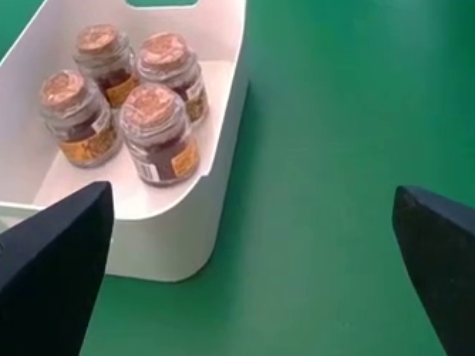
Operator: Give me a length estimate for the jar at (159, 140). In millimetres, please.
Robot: Somewhere around 63 millimetres.
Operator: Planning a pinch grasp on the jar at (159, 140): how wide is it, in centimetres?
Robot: I'd put it at 3.7 centimetres.
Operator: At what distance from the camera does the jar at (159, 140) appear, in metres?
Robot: I'd estimate 0.259 metres.
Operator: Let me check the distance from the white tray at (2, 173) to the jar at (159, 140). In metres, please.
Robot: approx 0.100 metres
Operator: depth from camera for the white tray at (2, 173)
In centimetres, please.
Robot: Close to 27.5 centimetres.
